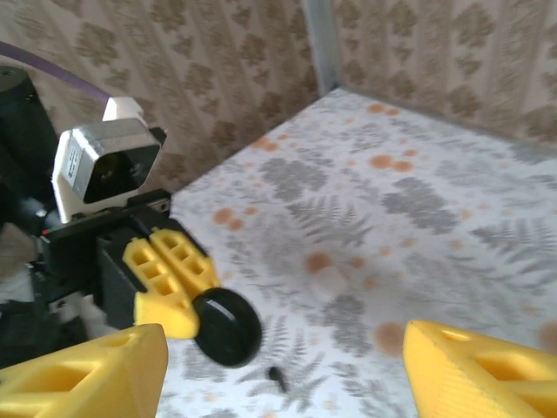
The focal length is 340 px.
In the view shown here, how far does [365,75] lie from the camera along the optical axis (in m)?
0.811

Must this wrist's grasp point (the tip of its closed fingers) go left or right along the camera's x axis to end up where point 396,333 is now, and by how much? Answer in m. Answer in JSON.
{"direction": "right", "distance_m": 0.137}

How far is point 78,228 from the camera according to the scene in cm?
19.7

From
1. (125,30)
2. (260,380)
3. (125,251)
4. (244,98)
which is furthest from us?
(244,98)

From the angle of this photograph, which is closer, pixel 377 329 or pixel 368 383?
pixel 368 383

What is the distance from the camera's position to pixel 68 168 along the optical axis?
0.591 feet

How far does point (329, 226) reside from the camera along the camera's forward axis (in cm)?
54.6

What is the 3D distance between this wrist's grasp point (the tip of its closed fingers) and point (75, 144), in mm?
147

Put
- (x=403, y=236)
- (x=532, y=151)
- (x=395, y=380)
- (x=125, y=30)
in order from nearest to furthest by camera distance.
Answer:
(x=395, y=380)
(x=403, y=236)
(x=532, y=151)
(x=125, y=30)

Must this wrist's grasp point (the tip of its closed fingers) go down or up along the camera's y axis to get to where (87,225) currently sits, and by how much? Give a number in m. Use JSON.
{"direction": "up", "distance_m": 0.026}

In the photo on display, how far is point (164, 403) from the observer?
0.419m

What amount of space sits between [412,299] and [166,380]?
0.334 metres

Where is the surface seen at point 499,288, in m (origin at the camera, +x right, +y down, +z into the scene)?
(0.264, 0.097, 0.408)

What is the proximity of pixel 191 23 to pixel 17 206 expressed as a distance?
551 millimetres

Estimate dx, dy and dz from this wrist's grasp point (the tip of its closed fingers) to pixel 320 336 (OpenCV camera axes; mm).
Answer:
(49, 125, 332)

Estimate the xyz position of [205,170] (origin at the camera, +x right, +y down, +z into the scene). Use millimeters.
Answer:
(-182, -93, 823)

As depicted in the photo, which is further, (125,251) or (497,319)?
(497,319)

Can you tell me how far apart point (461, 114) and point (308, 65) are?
0.389 meters

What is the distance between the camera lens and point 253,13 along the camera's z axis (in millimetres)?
714

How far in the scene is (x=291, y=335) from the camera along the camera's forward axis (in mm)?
437

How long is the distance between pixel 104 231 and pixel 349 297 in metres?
0.333

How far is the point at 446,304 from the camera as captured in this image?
1.352ft

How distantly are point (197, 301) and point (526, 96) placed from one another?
0.612 meters

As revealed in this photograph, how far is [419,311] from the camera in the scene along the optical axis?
1.361 ft

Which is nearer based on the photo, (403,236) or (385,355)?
(385,355)

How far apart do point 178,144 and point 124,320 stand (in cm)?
60.6

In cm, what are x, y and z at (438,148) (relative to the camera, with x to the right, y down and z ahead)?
(28.1, -10.7, 60.4)
